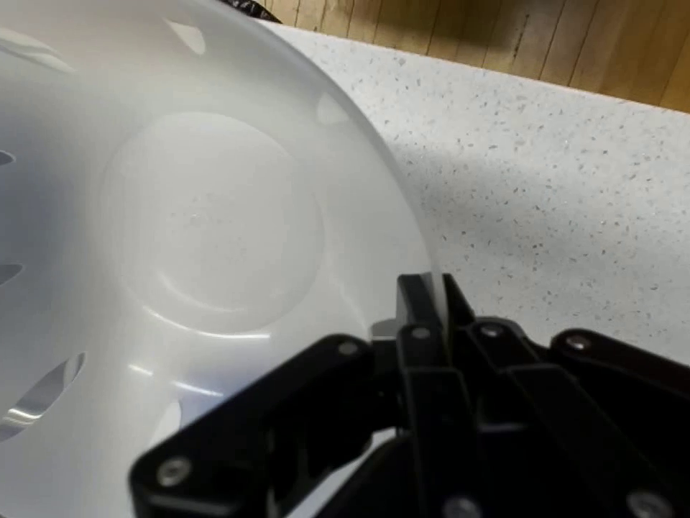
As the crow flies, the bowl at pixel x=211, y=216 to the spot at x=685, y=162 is 11 in.
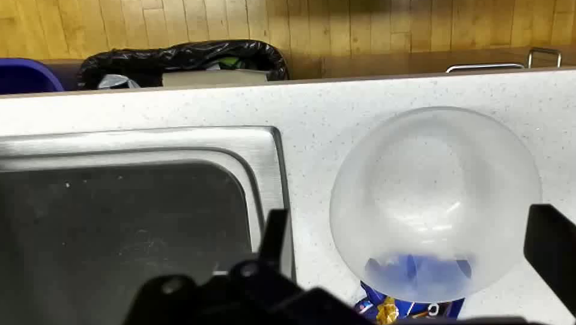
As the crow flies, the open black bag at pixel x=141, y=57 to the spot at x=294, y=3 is 22 in.
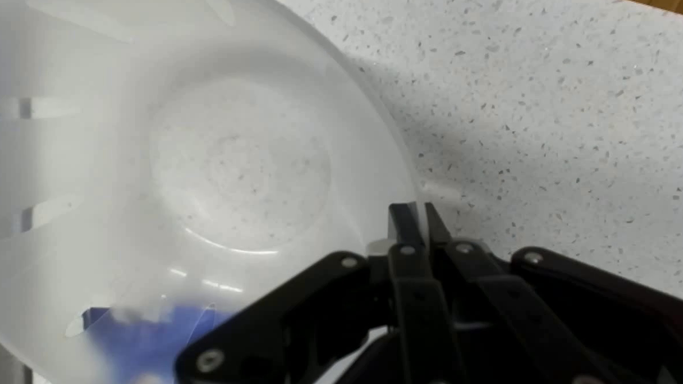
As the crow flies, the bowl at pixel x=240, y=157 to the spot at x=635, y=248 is 9 in.
